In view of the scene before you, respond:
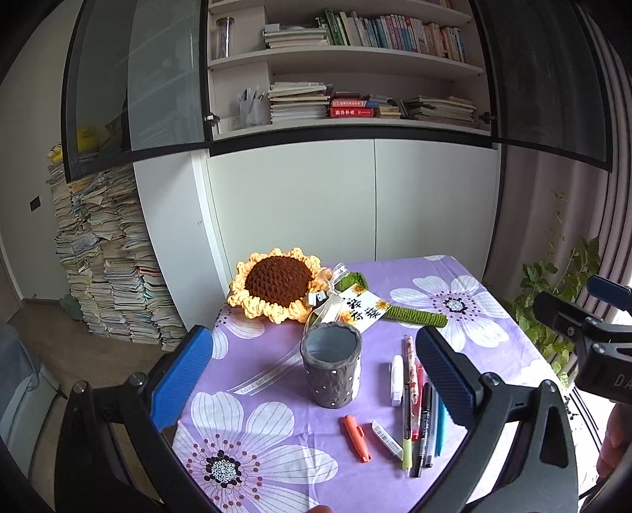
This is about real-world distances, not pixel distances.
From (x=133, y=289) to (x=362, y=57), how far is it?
134.7cm

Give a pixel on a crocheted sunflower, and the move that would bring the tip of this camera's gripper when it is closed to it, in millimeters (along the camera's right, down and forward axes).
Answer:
(276, 290), offset (-73, 23, 299)

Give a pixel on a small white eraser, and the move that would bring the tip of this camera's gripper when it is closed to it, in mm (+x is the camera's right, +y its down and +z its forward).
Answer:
[386,435], offset (80, 171, 85)

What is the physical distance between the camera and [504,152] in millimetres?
685

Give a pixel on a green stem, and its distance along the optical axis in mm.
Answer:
[414,315], 394 mm

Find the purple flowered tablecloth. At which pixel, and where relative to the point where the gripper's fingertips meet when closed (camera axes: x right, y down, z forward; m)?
(252,434), offset (-0.081, 0.187, 0.107)

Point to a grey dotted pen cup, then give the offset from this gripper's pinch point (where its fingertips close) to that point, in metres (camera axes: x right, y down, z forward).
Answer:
(331, 369), offset (0.015, 0.080, 0.100)

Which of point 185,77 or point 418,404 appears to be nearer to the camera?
point 418,404

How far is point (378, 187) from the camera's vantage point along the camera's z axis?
0.734m

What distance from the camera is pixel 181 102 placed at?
1.714ft

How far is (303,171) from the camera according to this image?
27.51 inches

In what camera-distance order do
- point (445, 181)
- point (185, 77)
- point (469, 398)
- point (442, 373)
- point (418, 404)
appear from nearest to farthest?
point (469, 398) → point (442, 373) → point (418, 404) → point (185, 77) → point (445, 181)

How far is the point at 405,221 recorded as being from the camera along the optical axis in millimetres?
790

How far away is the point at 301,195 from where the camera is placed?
0.731 metres

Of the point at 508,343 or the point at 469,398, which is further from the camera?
the point at 508,343

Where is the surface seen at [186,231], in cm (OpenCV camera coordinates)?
(-41.7, -8.6, 69.0)

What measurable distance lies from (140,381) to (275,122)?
2.572ft

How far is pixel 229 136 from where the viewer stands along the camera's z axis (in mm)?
647

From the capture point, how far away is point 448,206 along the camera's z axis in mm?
772

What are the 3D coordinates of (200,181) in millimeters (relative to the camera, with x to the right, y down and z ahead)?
(-357, -233, 653)

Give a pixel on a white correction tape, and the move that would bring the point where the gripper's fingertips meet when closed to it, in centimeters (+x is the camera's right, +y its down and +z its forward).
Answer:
(396,379), offset (10.5, 12.6, 14.9)

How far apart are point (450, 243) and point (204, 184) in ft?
2.954
